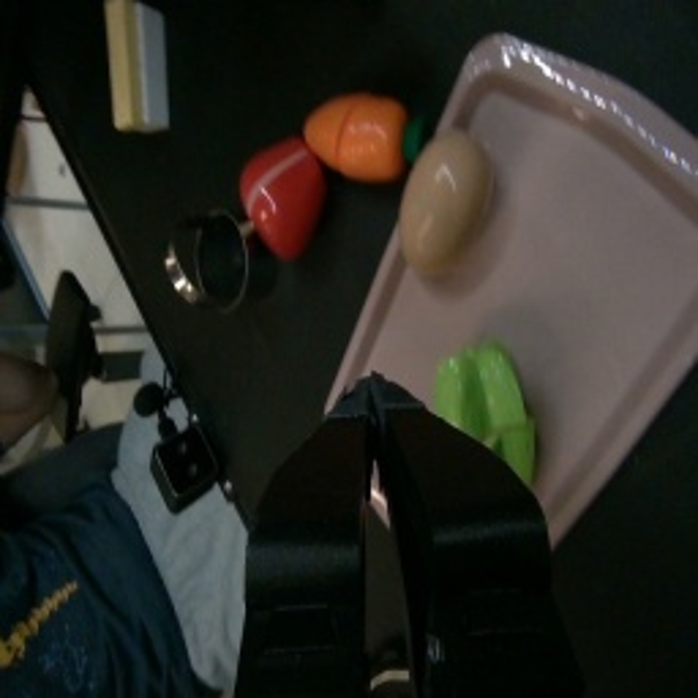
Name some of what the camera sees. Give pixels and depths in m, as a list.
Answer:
- red pepper [282, 197]: 0.275 m
- pink board [587, 208]: 0.212 m
- starfruit [492, 404]: 0.220 m

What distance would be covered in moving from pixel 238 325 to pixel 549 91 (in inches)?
10.45

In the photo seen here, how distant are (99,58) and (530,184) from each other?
1.516 ft

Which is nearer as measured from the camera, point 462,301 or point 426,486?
point 426,486

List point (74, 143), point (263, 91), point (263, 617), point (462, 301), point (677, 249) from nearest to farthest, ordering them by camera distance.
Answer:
point (263, 617), point (677, 249), point (462, 301), point (263, 91), point (74, 143)

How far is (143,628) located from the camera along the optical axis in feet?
2.002

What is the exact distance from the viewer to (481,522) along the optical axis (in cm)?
7.2

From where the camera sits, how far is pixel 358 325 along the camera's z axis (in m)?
0.289

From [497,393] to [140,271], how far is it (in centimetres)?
38.3

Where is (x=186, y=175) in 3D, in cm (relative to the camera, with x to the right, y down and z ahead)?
(-15.0, -11.7, 38.9)

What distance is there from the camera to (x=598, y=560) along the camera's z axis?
9.10 inches

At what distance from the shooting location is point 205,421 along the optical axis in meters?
0.408

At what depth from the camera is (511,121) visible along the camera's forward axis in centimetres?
22.7

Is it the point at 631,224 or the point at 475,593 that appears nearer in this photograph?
the point at 475,593

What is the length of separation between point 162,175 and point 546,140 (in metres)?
0.347

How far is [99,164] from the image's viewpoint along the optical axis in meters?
0.475

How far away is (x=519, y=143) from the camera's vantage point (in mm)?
226

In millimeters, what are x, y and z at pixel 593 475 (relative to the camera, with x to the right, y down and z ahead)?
(125, 50, 220)
